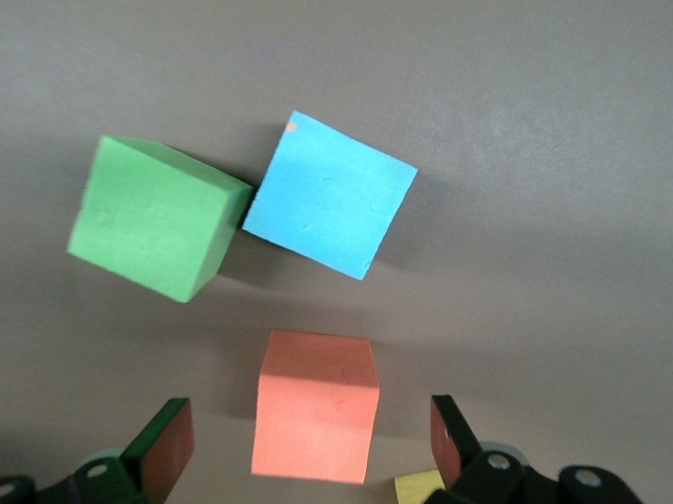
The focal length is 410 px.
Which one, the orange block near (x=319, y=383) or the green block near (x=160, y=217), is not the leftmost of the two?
The orange block.

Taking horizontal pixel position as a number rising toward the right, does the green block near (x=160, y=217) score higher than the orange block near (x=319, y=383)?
No.

